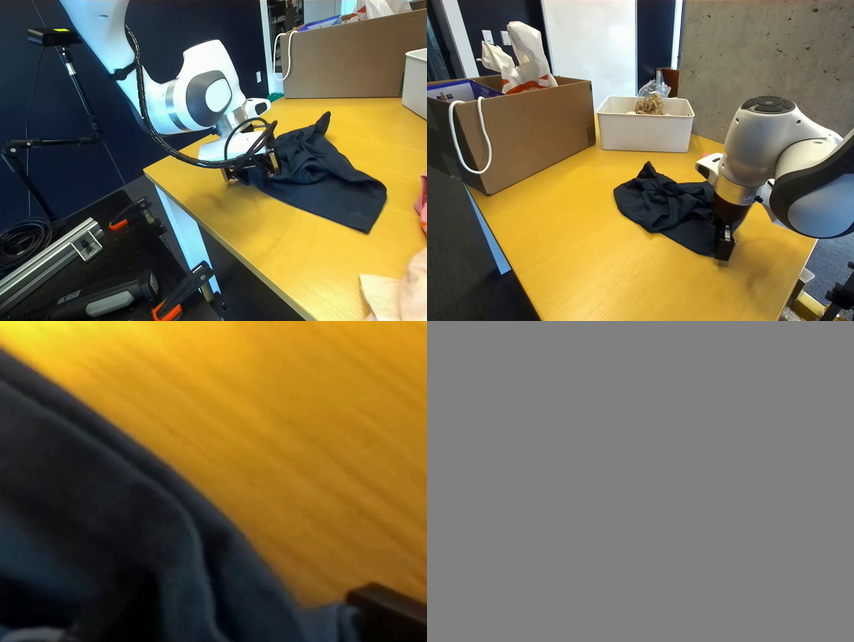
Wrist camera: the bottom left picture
what depth is the point at column 22, row 476 at
Answer:
151 mm
Please determine how far apart the point at column 202, row 603 and the point at column 263, row 425 are.
Answer:
36 mm
What's the distance to the point at column 202, row 603 from the camera position?
Answer:
143 mm
For this image, determine the depth of the point at column 270, row 435.
Answer:
148 mm
Are the camera and the point at column 263, row 425 separated by more than 300 mm?
Answer:
no
What's the camera's distance to the point at column 76, row 440?
Answer:
147 mm
